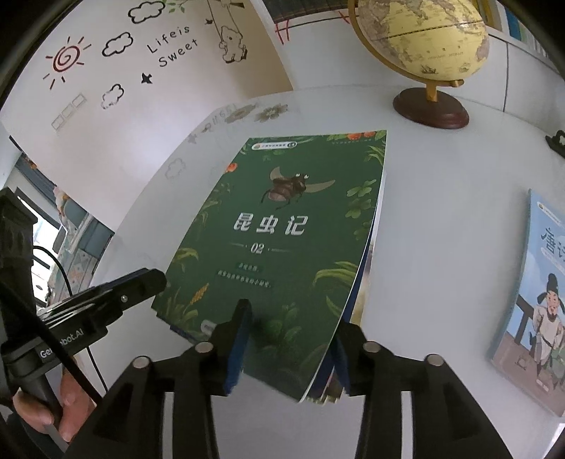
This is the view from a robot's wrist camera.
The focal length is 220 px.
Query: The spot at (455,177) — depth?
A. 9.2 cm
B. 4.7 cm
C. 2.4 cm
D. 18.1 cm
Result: D
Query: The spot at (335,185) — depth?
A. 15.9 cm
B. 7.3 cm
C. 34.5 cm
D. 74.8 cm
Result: A
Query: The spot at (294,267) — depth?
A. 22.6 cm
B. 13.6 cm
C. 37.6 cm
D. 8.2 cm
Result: B
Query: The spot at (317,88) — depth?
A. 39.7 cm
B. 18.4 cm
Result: A
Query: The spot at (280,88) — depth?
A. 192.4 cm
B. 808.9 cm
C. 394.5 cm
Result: A
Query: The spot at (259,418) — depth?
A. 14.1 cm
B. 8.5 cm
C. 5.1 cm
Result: A
